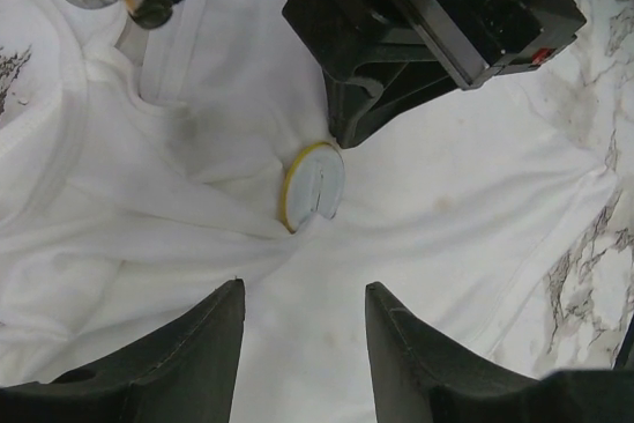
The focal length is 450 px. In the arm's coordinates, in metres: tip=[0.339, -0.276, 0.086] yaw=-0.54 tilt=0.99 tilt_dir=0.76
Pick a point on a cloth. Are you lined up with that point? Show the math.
Cloth: pixel (124, 198)
Spot straight below the gripper: (257, 284)
Gap right in the picture ~ -0.057 m
Gap up in the picture ~ 0.037 m
Picture right, in the arm's axes = (cos(yaw), sin(yaw)) = (cos(-0.54), sin(-0.54)) = (0.858, -0.514)
Picture up, in the arm's axes = (-sin(yaw), cos(yaw)) = (0.514, 0.858)
Move = gap right * picture right + gap up * picture up = -0.057 * (0.858, -0.514) + 0.037 * (0.514, 0.858) = (-0.030, 0.061) m
Goal = tip + move = (0.339, -0.276) + (-0.030, 0.061) = (0.309, -0.215) m
Distance to move = sqrt((-0.030)**2 + 0.061**2) = 0.068 m
Lined up (within 0.02 m)? 0.068 >= 0.02, so no
